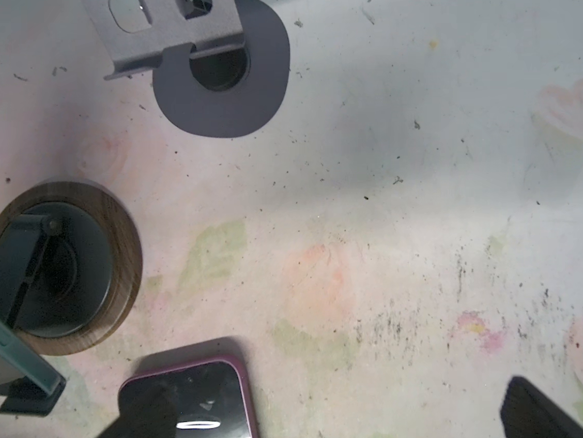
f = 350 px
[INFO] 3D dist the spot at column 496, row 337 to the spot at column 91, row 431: 9 inches
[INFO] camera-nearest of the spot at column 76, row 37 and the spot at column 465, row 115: the spot at column 465, row 115
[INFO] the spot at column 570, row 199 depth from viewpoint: 7 inches
